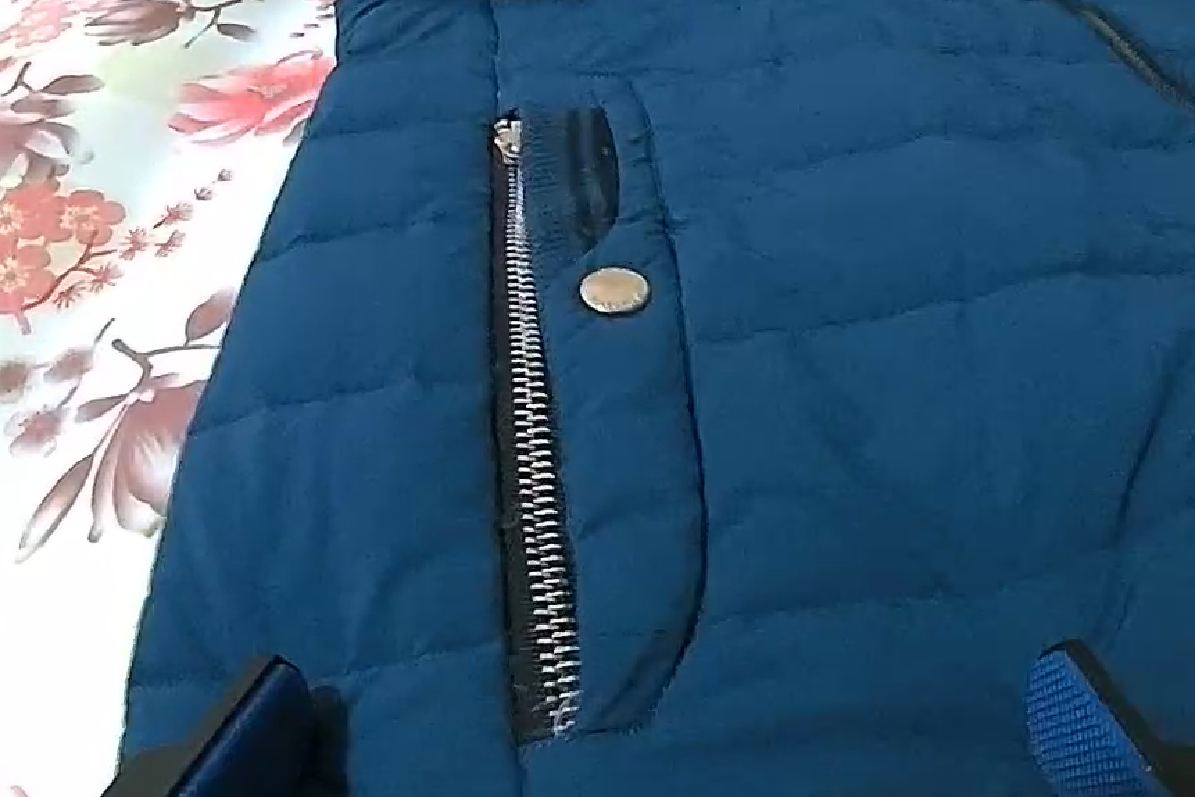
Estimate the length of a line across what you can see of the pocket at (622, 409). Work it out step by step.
Actual size ≈ 3.6 cm
Opposite edges: (495, 416), (692, 406)
Apparent size = √((692 − 495)² + (416 − 406)²) = 197 px
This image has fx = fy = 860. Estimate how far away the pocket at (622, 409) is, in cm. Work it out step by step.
Depth = focal length × actual size ÷ apparent size = 860 × 3.6 ÷ 197 = 15.7 cm
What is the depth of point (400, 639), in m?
0.12
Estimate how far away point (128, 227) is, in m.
0.24
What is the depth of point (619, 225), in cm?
19.2
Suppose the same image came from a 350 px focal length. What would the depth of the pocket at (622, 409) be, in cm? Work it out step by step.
Depth = focal length × actual size ÷ apparent size = 350 × 3.6 ÷ 197 = 6.4 cm
